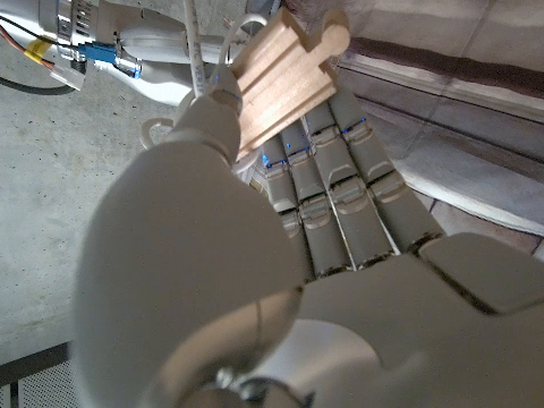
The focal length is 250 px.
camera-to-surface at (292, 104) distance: 0.130 m
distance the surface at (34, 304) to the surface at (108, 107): 0.711 m
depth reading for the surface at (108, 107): 0.774 m
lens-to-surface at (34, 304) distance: 0.951 m
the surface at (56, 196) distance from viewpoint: 0.814 m
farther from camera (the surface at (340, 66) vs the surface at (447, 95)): the surface at (340, 66)
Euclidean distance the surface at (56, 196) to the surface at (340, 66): 0.902 m
